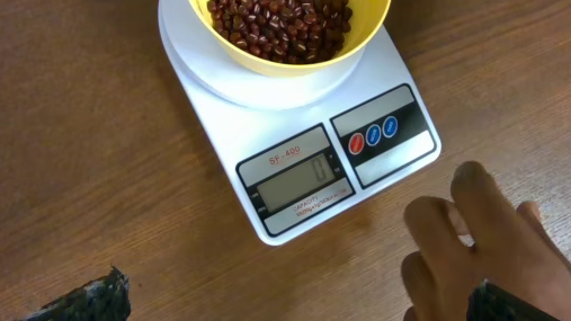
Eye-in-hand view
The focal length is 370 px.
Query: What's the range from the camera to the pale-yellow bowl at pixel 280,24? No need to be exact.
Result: Looks like 0.23 meters.
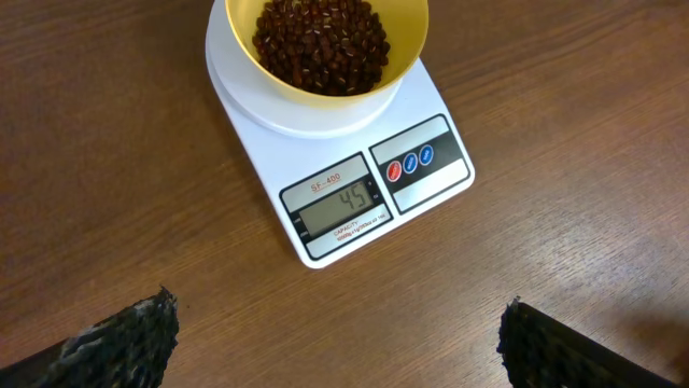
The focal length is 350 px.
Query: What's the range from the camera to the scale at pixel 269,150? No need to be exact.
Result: Looks like 0.25 meters.
